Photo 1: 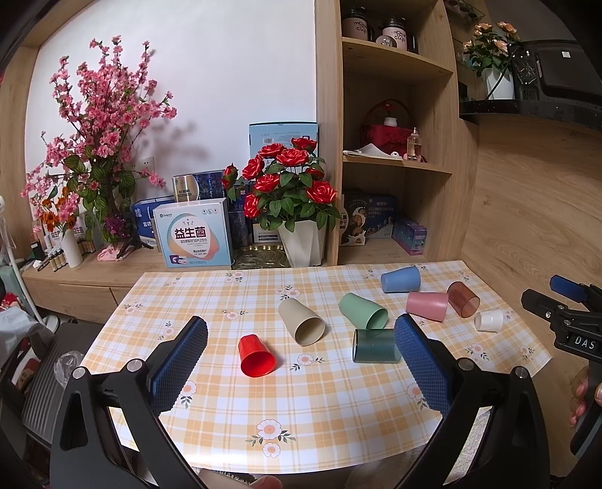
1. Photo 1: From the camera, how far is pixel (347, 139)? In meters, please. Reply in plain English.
The range from the camera to pixel (347, 139) is 0.889 m.
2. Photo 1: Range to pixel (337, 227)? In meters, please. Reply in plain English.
Pixel (337, 227) sits 0.698 m from the camera.
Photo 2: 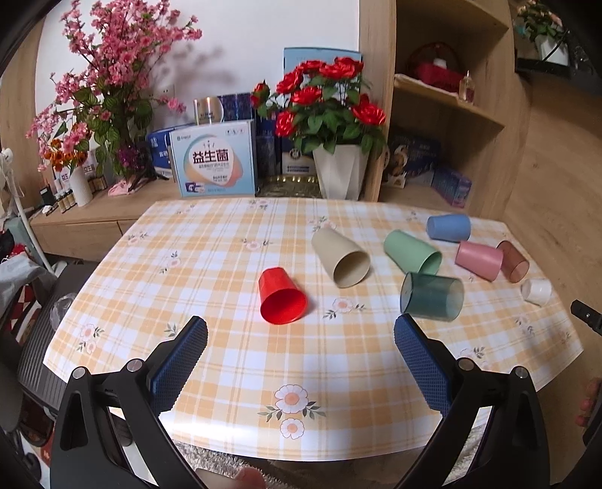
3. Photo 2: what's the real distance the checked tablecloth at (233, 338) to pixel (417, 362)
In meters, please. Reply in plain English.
As the crow flies, the checked tablecloth at (233, 338) to pixel (417, 362) is 0.269 m.
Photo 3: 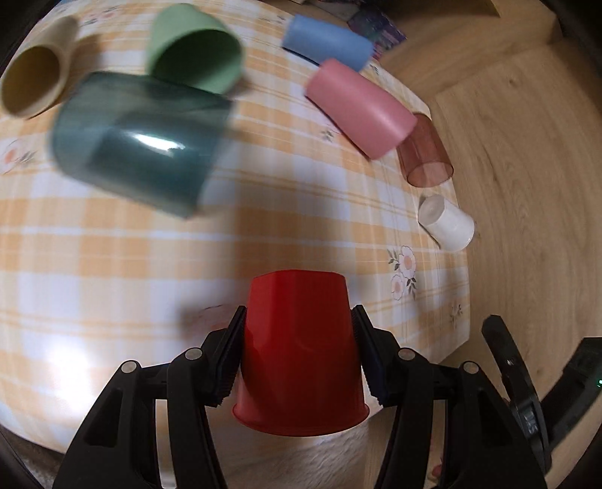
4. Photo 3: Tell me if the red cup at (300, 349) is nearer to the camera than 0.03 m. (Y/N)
N.
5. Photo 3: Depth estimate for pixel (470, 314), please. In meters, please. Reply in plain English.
Relative to the camera, pixel (470, 314) sits at a depth of 0.365 m.
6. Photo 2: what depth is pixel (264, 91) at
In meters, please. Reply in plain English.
Relative to the camera, pixel (264, 91) sits at a depth of 0.526 m.
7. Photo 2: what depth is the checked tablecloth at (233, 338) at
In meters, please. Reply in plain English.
The checked tablecloth at (233, 338) appears at a camera distance of 0.299 m.
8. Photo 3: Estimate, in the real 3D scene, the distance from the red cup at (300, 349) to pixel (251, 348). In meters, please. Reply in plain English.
The distance from the red cup at (300, 349) to pixel (251, 348) is 0.021 m.
